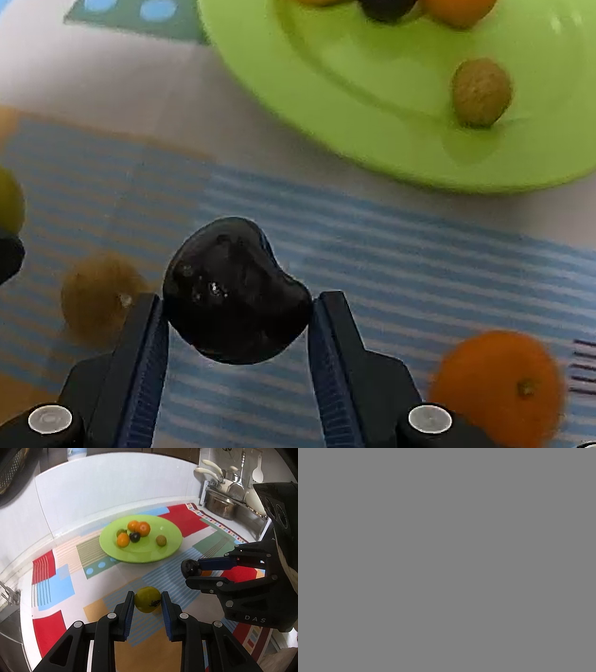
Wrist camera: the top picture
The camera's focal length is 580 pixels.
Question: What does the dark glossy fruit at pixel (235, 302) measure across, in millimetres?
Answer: Approx. 25 millimetres

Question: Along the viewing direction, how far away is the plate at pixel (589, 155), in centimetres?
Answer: Approx. 19.5 centimetres

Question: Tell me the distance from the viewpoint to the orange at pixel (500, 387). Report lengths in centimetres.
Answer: Approx. 13.5 centimetres

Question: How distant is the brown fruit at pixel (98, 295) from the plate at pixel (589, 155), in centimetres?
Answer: Approx. 18.3 centimetres

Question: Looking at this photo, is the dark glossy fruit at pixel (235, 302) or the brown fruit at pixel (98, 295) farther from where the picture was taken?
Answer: The brown fruit

